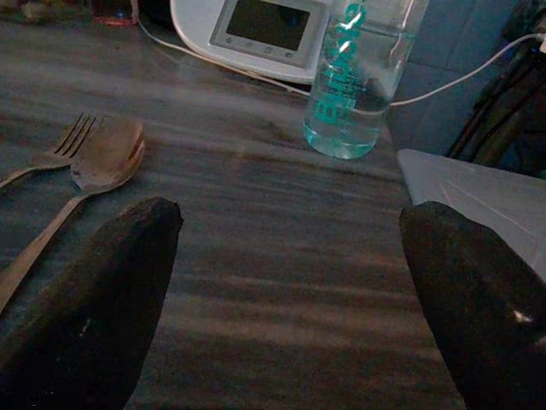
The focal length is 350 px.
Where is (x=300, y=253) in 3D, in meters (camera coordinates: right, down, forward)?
(0.013, 0.027, 0.172)

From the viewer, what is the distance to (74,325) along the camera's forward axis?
54 millimetres

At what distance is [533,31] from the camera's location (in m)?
0.467

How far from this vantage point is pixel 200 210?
7.33 inches

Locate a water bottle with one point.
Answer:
(363, 76)

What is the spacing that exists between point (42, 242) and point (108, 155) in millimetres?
74

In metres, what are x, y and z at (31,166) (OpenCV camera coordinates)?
(-0.135, -0.018, 0.191)

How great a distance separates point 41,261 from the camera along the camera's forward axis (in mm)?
144

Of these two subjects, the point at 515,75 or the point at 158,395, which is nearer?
the point at 158,395

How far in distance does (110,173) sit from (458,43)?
664 millimetres

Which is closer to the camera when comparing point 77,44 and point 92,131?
point 92,131

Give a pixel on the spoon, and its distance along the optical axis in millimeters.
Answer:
[94, 162], 202 millimeters

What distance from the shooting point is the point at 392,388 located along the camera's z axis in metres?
0.123

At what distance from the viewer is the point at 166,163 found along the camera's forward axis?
21.8 cm

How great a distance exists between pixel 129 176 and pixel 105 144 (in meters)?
0.034

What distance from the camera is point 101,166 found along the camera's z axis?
200mm

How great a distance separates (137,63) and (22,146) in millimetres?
198

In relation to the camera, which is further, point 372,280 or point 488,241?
point 372,280

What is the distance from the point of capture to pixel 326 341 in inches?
5.28
